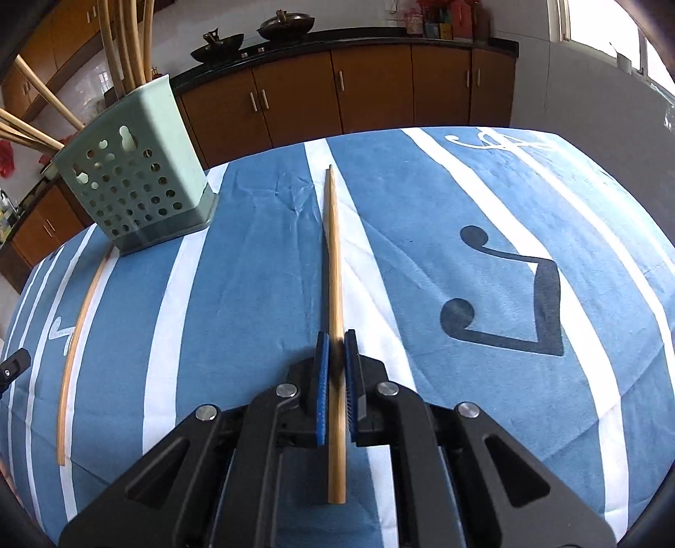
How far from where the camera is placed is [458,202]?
0.640ft

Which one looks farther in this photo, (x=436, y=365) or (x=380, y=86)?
(x=380, y=86)

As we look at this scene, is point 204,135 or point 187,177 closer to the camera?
point 187,177

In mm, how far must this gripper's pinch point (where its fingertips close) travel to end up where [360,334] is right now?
13

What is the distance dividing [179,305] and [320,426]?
0.145 meters

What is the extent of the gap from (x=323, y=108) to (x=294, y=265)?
126.3 cm

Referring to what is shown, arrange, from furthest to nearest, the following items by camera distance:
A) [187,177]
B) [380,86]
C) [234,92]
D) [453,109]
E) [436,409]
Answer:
1. [453,109]
2. [380,86]
3. [234,92]
4. [187,177]
5. [436,409]

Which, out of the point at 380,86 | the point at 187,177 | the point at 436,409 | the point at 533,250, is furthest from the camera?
the point at 380,86

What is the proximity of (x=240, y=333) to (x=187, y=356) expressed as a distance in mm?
39

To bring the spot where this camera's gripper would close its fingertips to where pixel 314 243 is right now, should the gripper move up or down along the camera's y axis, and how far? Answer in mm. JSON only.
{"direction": "up", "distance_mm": 58}

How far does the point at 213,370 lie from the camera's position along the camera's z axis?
128mm

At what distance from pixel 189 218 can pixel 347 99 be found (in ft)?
4.061

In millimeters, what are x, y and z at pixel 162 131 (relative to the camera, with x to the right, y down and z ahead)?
(-132, -107, 141)

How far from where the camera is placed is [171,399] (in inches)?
4.61

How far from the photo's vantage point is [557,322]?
0.379 feet

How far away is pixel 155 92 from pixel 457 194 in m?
0.262

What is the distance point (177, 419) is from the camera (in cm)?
10.9

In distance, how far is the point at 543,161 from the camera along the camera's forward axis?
0.243 meters

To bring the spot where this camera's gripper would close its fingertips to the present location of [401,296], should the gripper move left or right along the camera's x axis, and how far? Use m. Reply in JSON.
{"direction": "right", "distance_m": 0.036}

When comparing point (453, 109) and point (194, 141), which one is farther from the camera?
point (453, 109)

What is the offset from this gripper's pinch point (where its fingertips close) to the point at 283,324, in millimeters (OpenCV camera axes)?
(-31, -8, 14)

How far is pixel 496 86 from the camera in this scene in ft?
3.440

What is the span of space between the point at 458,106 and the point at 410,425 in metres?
1.655

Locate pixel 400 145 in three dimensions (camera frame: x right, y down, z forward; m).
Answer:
(0.075, -0.151, 0.274)

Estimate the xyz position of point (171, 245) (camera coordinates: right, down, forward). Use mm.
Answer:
(-157, -26, 209)

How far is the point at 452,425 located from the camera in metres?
0.064

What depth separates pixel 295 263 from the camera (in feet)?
0.564
